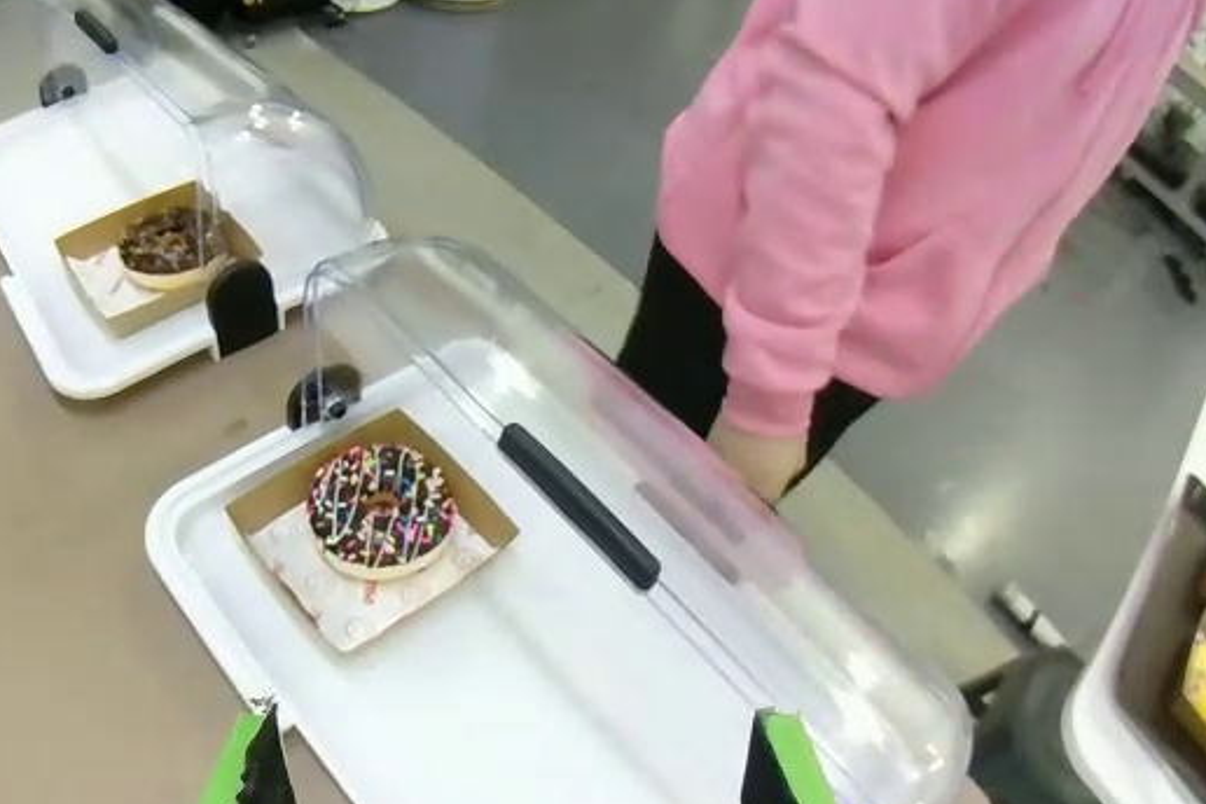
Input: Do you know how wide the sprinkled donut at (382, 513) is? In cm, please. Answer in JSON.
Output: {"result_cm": 9.0}
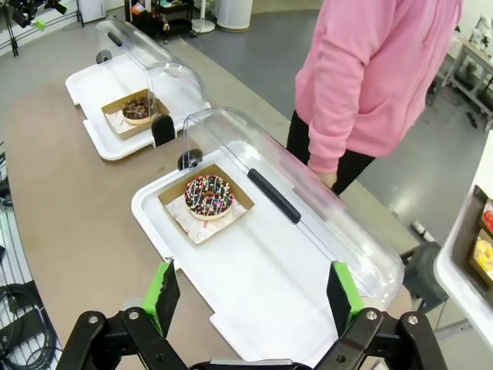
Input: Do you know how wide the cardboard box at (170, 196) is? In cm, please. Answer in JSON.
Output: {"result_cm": 14.0}
